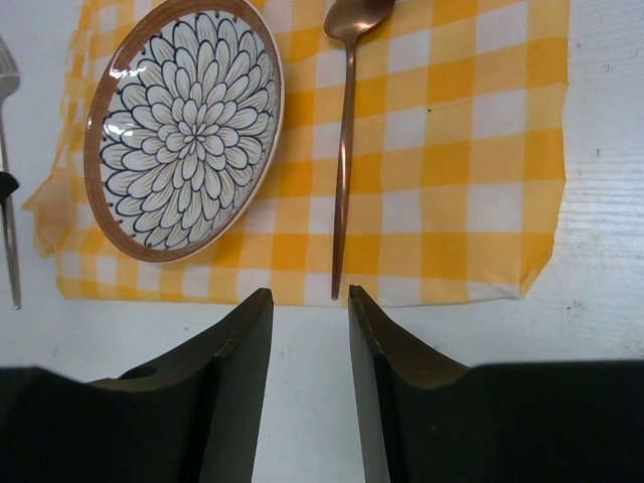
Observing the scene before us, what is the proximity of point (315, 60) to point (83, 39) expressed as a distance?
0.973 feet

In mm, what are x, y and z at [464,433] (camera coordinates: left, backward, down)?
(-12, -34, 16)

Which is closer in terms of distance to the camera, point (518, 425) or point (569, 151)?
point (518, 425)

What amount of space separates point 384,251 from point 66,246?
1.024 feet

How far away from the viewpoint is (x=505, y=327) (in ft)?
0.68

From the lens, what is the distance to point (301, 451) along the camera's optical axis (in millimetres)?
255

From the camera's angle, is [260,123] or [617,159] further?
[260,123]

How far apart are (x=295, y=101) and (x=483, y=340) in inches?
7.69

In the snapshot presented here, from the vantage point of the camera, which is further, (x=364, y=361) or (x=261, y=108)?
(x=261, y=108)

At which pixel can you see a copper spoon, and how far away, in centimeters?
(344, 162), 25.0 centimeters

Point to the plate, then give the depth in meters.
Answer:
(182, 132), 0.325 meters

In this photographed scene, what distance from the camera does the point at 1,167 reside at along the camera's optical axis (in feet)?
1.07

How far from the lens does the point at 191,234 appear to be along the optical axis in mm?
295

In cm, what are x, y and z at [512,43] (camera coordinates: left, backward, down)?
(-9.9, -20.7, -10.6)

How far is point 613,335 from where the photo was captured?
0.18m

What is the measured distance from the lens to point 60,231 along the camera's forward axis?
38.3 cm

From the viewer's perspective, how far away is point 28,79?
485mm

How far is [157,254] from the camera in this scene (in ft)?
0.95

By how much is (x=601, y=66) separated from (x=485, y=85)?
0.182 feet
